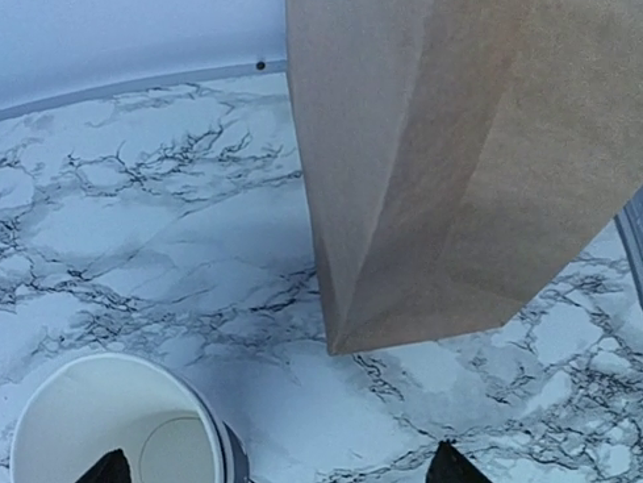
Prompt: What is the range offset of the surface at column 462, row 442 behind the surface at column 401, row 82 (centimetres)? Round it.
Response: The surface at column 462, row 442 sits 16 cm further back.

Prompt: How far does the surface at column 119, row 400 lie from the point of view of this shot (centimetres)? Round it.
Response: The depth is 19 cm.

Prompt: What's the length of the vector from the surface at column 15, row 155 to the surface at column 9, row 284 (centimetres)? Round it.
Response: Looks like 15 cm.

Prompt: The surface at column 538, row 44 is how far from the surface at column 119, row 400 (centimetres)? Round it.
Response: Estimated: 22 cm.

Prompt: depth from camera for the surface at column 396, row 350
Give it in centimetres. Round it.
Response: About 28 cm.

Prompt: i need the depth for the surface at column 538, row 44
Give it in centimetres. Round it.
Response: 12 cm, roughly.

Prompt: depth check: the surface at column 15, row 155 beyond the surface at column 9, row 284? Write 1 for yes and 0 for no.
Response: 1

